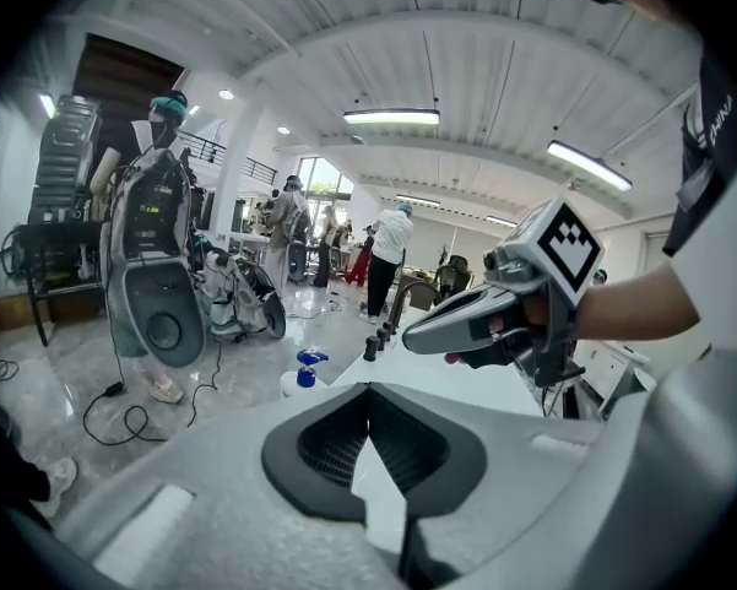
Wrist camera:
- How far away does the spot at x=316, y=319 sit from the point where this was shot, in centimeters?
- It's about 222 cm away.
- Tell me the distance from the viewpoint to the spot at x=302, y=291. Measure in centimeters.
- The depth is 313 cm.
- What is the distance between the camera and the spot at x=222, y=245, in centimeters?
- The spot at x=222, y=245 sits about 165 cm away.
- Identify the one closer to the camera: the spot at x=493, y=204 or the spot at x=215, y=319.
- The spot at x=215, y=319, it seems.
